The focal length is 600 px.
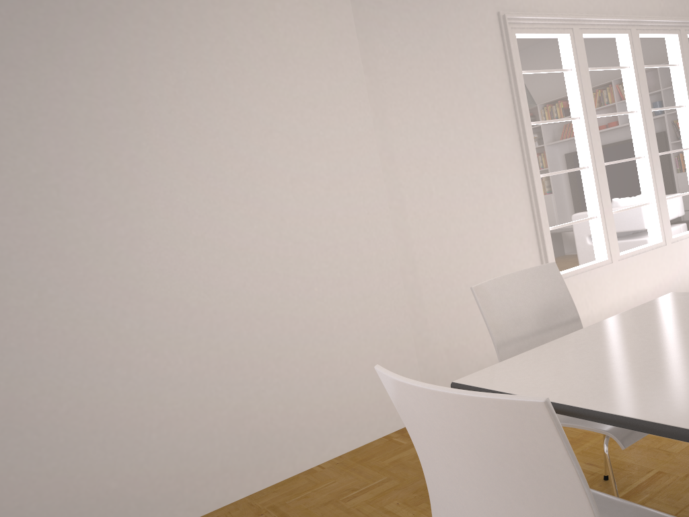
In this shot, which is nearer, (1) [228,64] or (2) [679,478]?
(2) [679,478]

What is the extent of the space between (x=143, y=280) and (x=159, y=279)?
0.07m

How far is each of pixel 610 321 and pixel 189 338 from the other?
185cm

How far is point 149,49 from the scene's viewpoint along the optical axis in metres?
2.84

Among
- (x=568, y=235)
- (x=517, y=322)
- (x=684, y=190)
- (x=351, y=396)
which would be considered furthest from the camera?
(x=684, y=190)

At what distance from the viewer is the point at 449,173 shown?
401cm

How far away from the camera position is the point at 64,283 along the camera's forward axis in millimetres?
2586

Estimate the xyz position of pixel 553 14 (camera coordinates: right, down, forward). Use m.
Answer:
(1.63, -1.80, 4.65)

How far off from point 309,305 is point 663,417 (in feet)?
6.96

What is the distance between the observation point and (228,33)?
305cm

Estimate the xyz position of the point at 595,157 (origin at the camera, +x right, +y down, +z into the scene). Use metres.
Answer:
(2.04, -0.72, 4.85)

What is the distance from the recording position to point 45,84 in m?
2.59

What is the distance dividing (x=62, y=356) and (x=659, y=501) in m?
2.46

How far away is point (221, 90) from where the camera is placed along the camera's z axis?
9.89 ft

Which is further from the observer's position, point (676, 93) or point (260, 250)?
point (676, 93)

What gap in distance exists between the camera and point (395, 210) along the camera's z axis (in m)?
3.76

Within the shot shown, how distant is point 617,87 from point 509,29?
1.41 meters

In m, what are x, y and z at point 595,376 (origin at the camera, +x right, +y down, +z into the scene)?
(0.67, 0.35, 1.59)

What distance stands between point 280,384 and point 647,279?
360cm

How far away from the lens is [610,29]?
5064mm

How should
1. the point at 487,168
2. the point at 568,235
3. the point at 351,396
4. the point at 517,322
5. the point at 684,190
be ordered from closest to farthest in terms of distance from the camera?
the point at 517,322 < the point at 351,396 < the point at 487,168 < the point at 568,235 < the point at 684,190

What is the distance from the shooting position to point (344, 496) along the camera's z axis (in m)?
2.76

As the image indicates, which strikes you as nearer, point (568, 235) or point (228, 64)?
point (228, 64)
